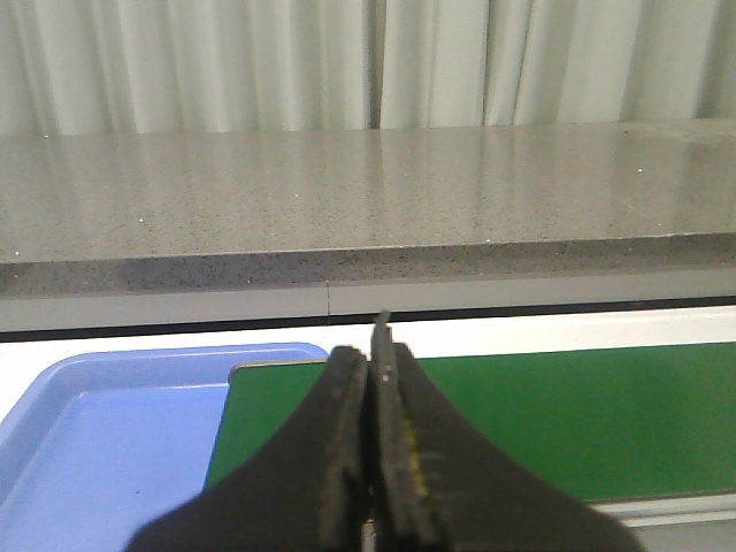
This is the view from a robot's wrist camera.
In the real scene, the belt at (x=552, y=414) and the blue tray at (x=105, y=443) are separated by 34.5 cm, point to point.
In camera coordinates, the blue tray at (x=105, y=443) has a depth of 45.6 cm.
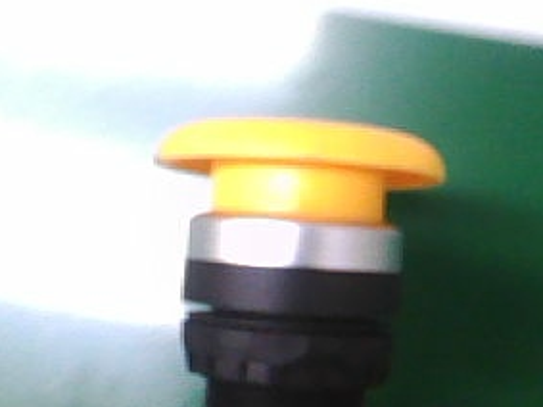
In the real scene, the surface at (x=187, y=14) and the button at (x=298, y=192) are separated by 7.6 cm, point to point.
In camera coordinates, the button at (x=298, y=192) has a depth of 10.7 cm.
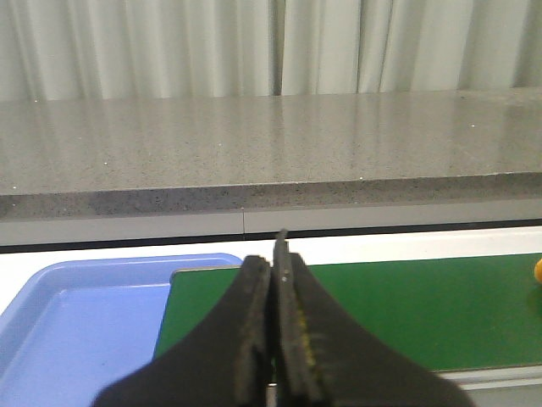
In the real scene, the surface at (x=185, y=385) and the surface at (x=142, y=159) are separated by 65.0 cm, point to point.
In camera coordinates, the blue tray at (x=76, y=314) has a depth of 47.5 cm.
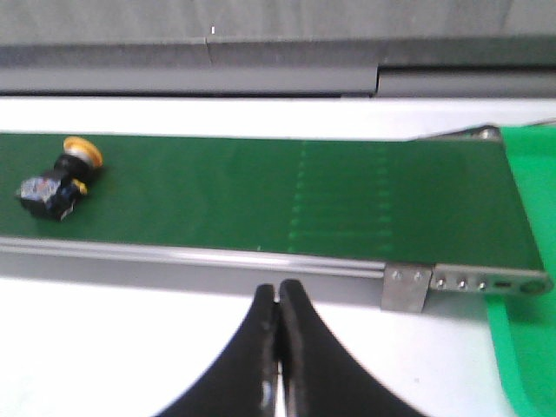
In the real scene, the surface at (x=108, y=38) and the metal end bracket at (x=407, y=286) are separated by 48.0 cm, point to point.
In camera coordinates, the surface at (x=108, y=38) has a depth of 55.5 cm.
